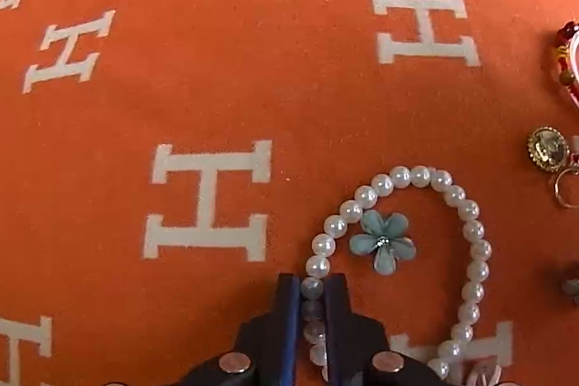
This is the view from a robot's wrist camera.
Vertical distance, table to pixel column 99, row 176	0.0 inches
